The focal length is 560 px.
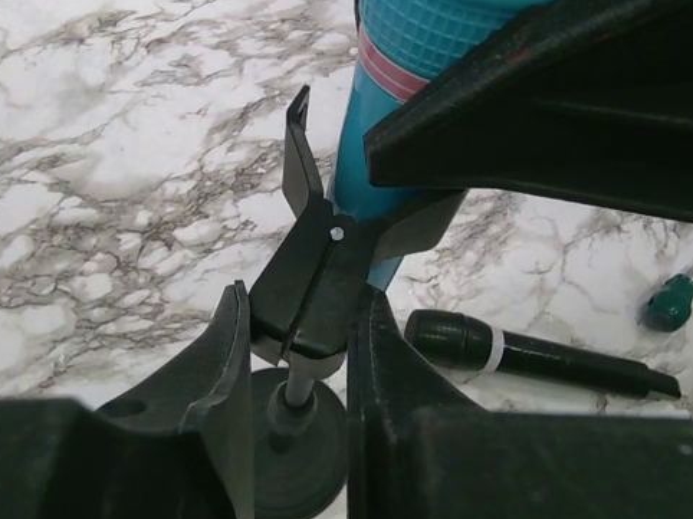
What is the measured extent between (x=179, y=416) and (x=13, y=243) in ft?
1.466

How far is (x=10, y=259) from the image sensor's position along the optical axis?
0.437 meters

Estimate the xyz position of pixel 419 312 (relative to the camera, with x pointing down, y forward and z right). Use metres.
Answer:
(0.041, 0.444, 0.057)

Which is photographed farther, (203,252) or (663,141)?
(203,252)

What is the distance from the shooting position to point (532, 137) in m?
0.113

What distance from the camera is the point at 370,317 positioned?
0.395ft

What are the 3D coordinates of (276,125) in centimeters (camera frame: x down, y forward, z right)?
(-12.9, 53.7, -6.7)

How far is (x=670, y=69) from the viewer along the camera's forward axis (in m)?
0.098

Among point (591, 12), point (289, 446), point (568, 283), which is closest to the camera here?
point (591, 12)

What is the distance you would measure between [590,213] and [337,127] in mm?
264

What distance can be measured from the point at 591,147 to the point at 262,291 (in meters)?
0.080

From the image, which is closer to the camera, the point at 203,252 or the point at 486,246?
the point at 203,252

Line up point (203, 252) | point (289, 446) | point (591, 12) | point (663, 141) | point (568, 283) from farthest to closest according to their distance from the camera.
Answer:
point (568, 283), point (203, 252), point (289, 446), point (663, 141), point (591, 12)

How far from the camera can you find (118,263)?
0.452m

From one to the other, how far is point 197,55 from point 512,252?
0.366 metres

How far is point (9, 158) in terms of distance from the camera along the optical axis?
1.554ft

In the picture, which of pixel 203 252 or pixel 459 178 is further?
pixel 203 252

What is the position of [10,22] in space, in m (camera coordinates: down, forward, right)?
(-0.234, 0.535, -0.331)

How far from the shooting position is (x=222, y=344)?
0.104 m

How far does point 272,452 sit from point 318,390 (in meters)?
0.056

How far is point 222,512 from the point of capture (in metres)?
0.086

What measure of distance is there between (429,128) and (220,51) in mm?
513

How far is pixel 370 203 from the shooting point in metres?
0.153
